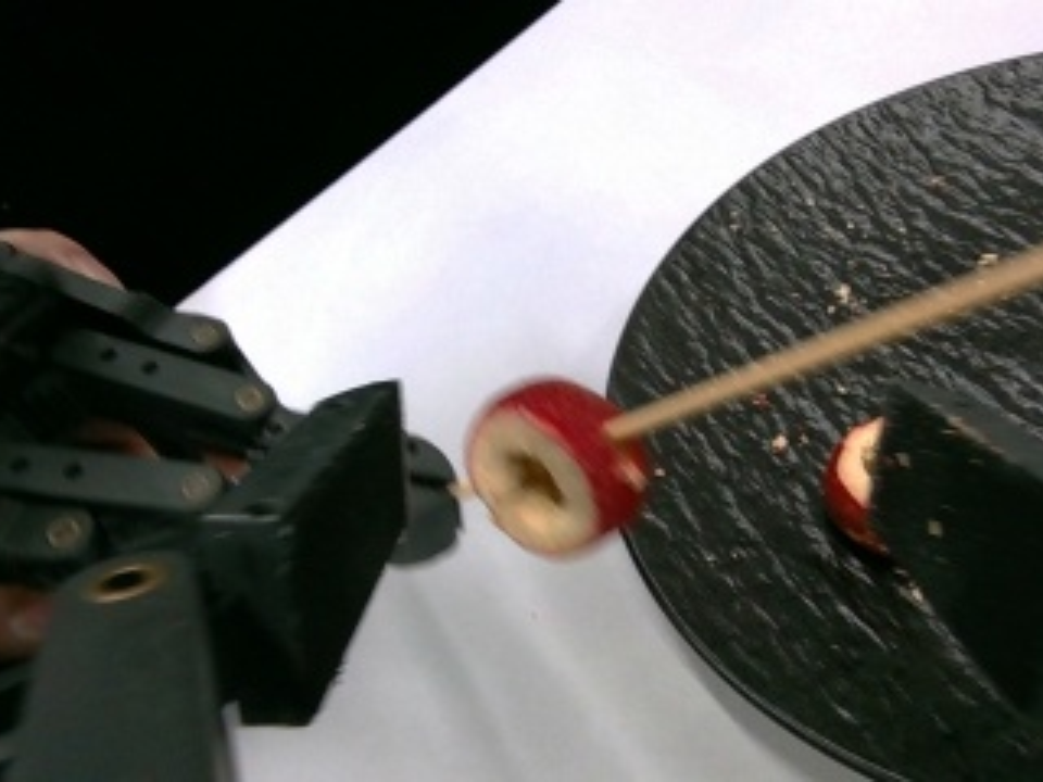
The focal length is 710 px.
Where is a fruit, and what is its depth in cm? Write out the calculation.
Pixel: (558, 480)
Opposite edges: (509, 388), (600, 535)
Apparent size = √((600 − 509)² + (535 − 388)²) = 173 px
Real size ≈ 2.7 cm
Distance = focal length × real size / apparent size = 710 × 2.7 / 173 = 11.1 cm
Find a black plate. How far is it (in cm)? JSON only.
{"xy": [1012, 151], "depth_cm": 20.2}
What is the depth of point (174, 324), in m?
0.154
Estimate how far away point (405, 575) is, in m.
0.233
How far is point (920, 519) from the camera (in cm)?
8.6
